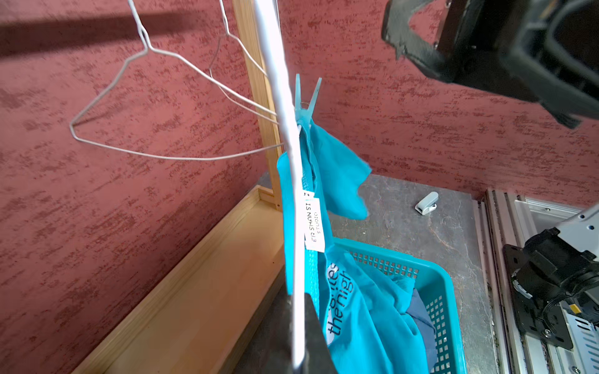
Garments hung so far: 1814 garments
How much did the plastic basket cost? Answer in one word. Unknown
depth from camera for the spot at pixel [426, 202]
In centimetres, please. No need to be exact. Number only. 61
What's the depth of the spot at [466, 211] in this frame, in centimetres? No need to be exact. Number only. 62
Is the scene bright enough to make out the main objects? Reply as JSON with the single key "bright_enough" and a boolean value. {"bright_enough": true}
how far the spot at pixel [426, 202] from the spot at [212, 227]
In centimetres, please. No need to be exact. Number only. 66
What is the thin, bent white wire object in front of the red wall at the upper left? It is a wire clothes hanger.
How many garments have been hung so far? So far, 1814 garments have been hung.
